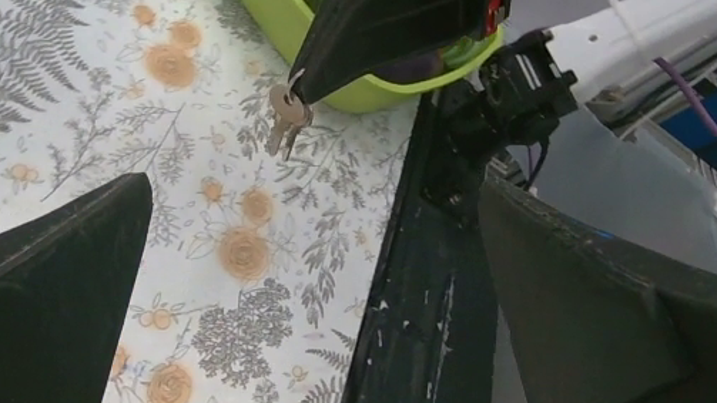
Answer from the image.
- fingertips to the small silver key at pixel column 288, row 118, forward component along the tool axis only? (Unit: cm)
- roughly 8.2 centimeters
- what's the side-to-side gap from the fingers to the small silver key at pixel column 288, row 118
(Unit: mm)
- left by 13 millimeters
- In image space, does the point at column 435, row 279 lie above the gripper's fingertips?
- no
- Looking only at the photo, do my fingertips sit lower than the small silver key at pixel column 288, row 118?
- yes
